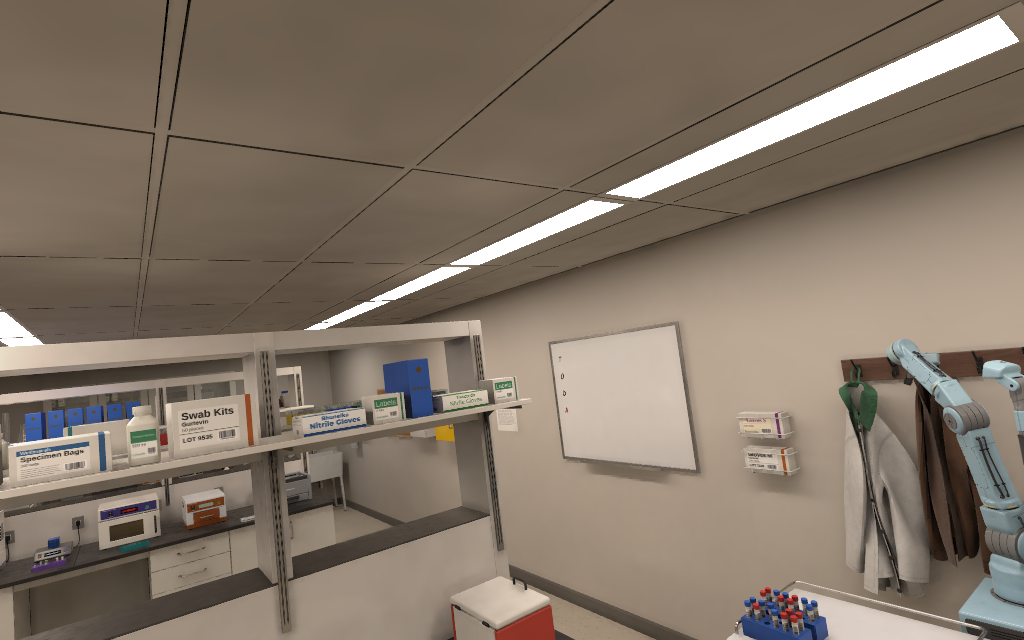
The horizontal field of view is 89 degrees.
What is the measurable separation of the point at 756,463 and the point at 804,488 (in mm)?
236

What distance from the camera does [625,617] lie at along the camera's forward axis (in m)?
3.578

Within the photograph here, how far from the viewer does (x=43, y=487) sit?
129.5 centimetres

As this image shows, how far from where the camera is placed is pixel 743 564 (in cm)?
288.2

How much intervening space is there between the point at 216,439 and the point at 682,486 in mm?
2591

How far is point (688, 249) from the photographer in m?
3.067

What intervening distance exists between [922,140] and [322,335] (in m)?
2.372

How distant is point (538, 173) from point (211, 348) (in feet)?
4.226

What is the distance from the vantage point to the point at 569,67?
1.161 metres

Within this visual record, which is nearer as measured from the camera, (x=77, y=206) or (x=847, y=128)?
(x=77, y=206)

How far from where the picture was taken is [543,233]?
2.626 m

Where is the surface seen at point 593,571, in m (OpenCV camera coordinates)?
(0.595, 1.835, 3.827)

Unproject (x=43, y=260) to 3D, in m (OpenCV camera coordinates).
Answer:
(-1.872, -0.238, 2.096)

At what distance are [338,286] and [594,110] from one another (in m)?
2.451

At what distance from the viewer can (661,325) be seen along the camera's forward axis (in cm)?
322.4

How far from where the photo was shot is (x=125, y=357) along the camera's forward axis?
1.684m

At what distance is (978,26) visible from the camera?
1.185 m

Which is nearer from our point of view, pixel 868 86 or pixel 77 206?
pixel 868 86

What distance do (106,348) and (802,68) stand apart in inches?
84.78

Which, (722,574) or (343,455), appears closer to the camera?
(722,574)

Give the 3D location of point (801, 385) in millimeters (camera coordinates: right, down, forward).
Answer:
(1430, 324, 2591)

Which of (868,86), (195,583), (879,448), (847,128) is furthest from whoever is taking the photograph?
(195,583)

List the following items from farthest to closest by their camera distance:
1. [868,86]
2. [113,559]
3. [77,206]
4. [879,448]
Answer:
[113,559] > [879,448] > [77,206] > [868,86]
